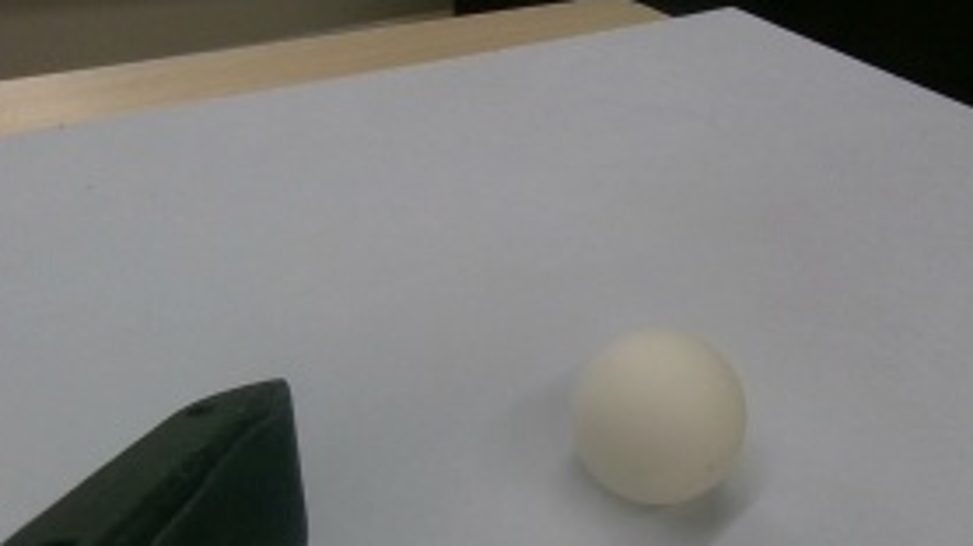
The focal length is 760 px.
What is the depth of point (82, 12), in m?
1.190
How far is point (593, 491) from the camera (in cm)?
18.2
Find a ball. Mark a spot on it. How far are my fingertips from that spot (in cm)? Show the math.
Where the fingertips would meet: at (642, 411), depth ≈ 11.4 cm
Ball: at (659, 414), depth ≈ 15.8 cm
Forward = object depth - fingertip depth = 15.8 - 11.4 = 4.4 cm
Right of the fingertips ≈ 0.7 cm
Down from the fingertips ≈ 0.4 cm
Distance = √(forward² + right² + down²) = √(4.4² + 0.7² + 0.4²) = 4.5 cm
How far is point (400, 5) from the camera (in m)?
1.559
